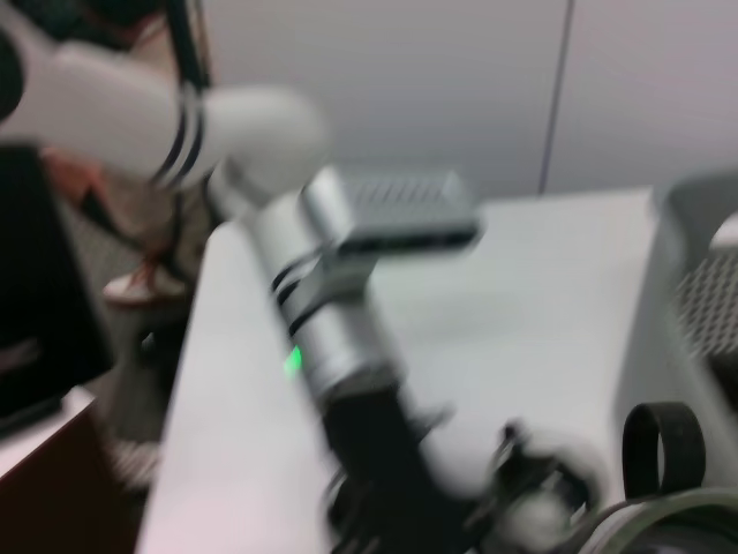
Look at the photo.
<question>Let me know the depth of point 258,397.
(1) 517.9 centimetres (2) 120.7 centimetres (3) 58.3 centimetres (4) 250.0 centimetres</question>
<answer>(3) 58.3 centimetres</answer>
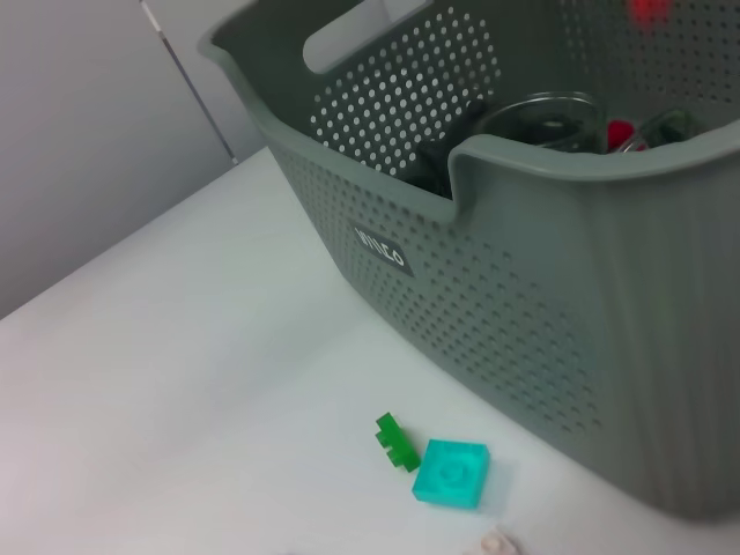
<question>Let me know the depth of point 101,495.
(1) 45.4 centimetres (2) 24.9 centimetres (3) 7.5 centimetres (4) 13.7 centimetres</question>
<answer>(1) 45.4 centimetres</answer>
